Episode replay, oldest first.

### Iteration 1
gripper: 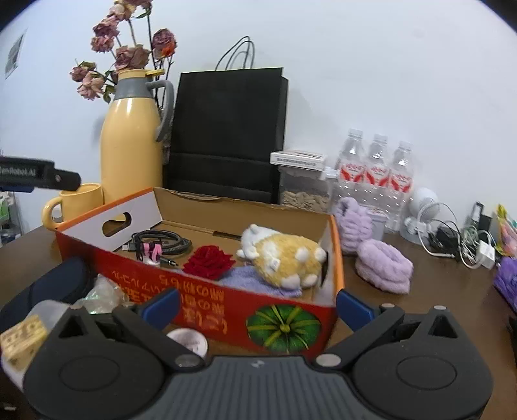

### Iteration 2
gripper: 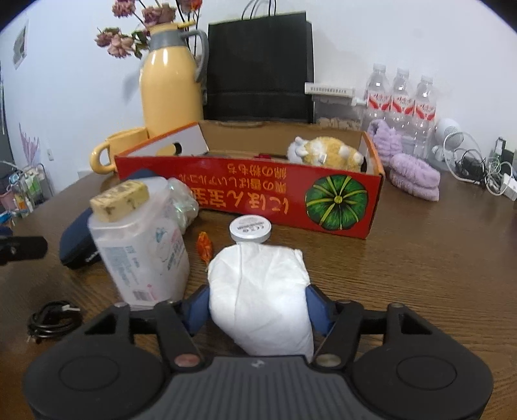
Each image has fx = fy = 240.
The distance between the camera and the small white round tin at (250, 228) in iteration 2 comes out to twenty-three centimetres.
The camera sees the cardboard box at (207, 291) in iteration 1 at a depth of eighteen centimetres.
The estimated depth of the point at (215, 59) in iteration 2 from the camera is forty-seven centimetres.
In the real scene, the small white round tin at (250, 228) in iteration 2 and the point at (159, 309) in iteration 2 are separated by fifteen centimetres, point to point.
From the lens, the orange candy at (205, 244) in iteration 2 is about twenty-one centimetres away.
